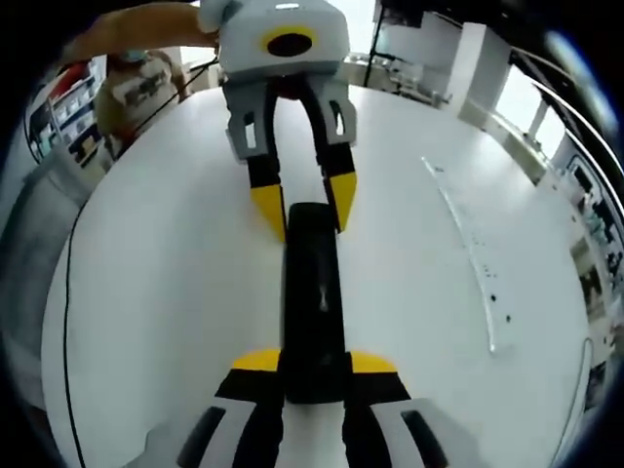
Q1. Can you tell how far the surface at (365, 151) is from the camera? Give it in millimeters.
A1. 256 mm.

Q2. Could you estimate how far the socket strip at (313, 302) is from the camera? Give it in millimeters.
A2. 119 mm.

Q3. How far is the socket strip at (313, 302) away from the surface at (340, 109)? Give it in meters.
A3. 0.132 m.

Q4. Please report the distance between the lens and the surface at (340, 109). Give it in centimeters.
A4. 12.1 cm.

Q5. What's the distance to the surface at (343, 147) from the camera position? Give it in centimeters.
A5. 13.3 cm.

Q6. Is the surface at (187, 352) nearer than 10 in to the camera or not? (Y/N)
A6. Y.

